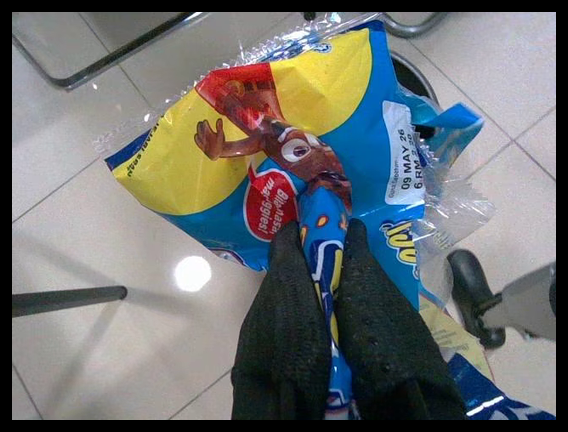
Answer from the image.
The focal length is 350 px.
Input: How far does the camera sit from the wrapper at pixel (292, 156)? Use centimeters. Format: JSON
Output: {"result_cm": 9.4}
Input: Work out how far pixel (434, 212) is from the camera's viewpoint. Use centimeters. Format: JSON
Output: {"result_cm": 13.3}
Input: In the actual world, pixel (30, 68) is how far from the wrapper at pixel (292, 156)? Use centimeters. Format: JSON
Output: {"result_cm": 100.6}
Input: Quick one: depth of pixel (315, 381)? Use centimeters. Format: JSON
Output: {"result_cm": 5.7}
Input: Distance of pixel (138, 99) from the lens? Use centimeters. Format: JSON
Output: {"result_cm": 79.4}
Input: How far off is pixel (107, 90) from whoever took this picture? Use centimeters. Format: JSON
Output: {"result_cm": 80.1}
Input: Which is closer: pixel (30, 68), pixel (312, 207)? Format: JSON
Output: {"result": "pixel (312, 207)"}
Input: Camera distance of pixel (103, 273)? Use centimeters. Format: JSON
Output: {"result_cm": 73.8}
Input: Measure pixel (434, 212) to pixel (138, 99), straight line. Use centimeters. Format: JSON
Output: {"result_cm": 81.7}
